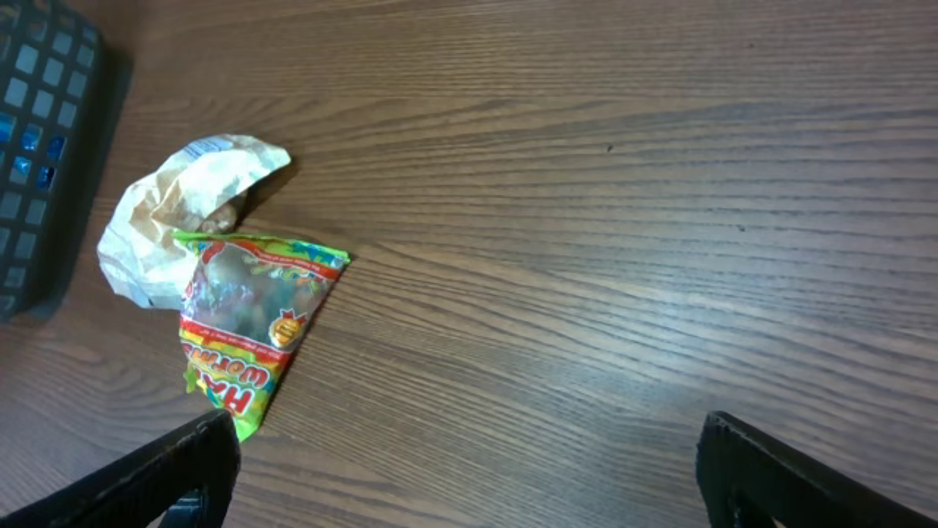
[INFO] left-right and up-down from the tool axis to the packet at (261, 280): left by 15.7 centimeters and down by 9.3 centimeters
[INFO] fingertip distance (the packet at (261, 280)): 31.1 centimeters
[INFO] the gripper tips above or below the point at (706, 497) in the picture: above
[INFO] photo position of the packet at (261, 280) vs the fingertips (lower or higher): higher
